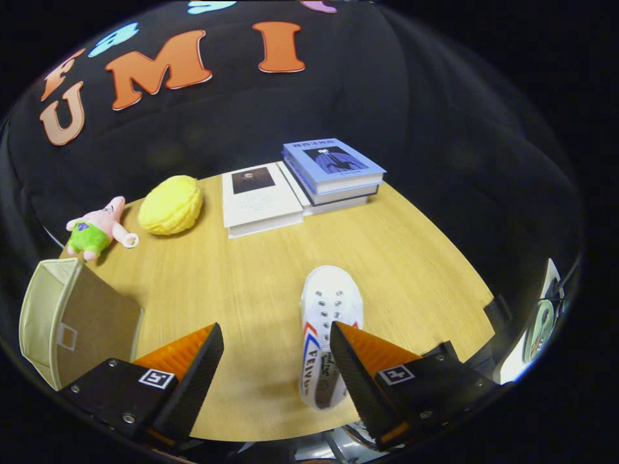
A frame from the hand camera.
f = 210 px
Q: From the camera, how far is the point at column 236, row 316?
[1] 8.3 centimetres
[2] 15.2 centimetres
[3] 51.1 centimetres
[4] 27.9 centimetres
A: 4
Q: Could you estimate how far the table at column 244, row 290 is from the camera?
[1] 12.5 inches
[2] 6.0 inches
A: 1
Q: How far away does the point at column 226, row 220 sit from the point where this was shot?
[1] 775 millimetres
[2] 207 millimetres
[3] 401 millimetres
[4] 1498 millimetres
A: 3
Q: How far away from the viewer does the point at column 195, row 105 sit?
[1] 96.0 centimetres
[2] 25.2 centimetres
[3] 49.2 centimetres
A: 3
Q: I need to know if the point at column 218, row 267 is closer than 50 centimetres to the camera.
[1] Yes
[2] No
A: 1
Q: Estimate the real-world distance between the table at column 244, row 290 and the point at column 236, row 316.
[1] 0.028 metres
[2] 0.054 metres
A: 2
